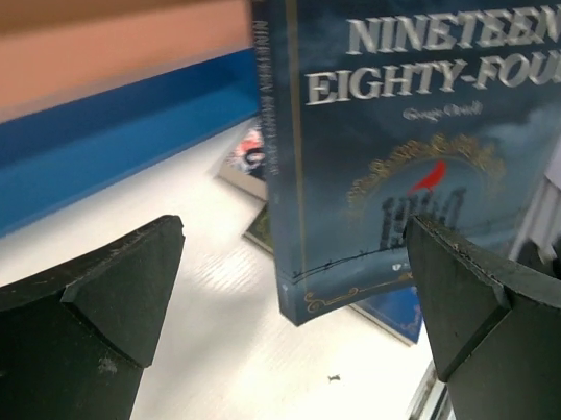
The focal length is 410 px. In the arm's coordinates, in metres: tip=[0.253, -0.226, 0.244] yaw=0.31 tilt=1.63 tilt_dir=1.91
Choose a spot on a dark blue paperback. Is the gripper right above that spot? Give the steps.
Dark blue paperback: at (425, 50)
Where the gripper would land: (183, 389)
Gap right in the image ≈ 0.032 m
Gap up in the image ≈ 0.054 m
Image right, in the arm's axes = (cos(yaw), sin(yaw)) = (cos(0.31), sin(0.31)) = (0.952, 0.305)
Image up, in the arm's axes = (-sin(yaw), cos(yaw)) = (-0.305, 0.952)
Move = gap right · image right + gap up · image up = 0.032 · (0.952, 0.305) + 0.054 · (-0.305, 0.952) = (0.014, 0.061) m
Goal = tip + move = (0.253, -0.226) + (0.014, 0.061) = (0.267, -0.165) m
Distance to move = √(0.014² + 0.061²) = 0.063 m
Lined up (within 0.02 m)? 0.063 ≥ 0.02, so no
